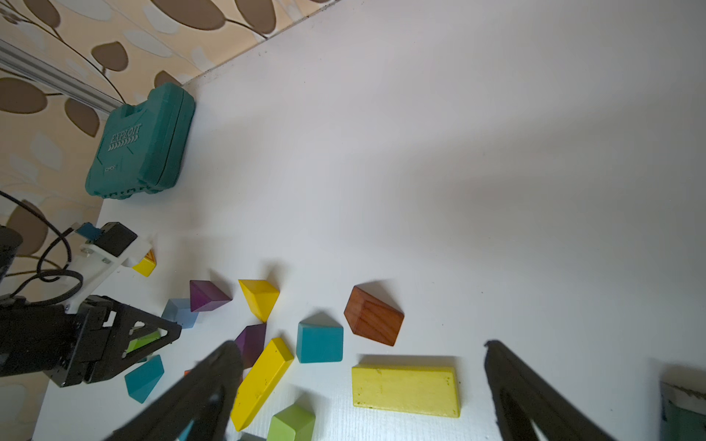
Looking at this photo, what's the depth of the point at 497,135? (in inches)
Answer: Roughly 9.2 inches.
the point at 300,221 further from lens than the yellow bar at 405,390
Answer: Yes.
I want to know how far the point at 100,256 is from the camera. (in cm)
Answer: Roughly 28.3 centimetres.
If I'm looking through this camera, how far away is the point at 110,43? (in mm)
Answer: Roughly 517 millimetres.
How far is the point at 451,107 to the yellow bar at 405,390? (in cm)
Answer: Roughly 25.5 centimetres.
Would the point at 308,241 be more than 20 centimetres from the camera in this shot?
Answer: Yes.
